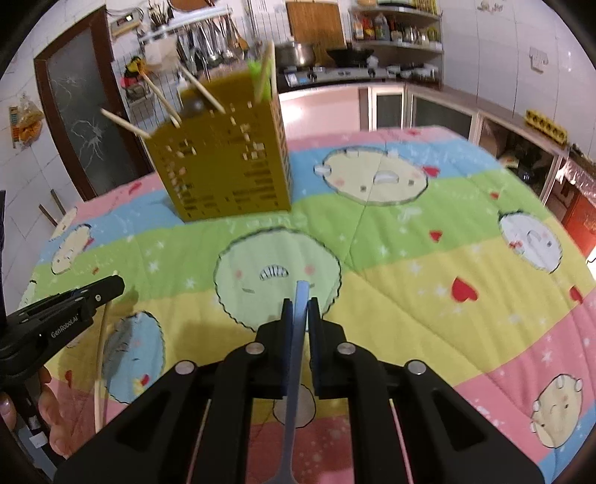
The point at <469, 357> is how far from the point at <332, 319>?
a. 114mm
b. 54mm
a
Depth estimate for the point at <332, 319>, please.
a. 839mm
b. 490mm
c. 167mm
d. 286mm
c
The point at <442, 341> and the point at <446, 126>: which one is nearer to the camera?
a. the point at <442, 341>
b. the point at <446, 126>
a
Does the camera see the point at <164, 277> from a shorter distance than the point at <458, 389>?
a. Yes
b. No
b
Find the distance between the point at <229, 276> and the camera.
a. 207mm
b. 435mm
a
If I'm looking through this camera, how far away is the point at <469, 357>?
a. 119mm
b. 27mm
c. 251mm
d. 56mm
a
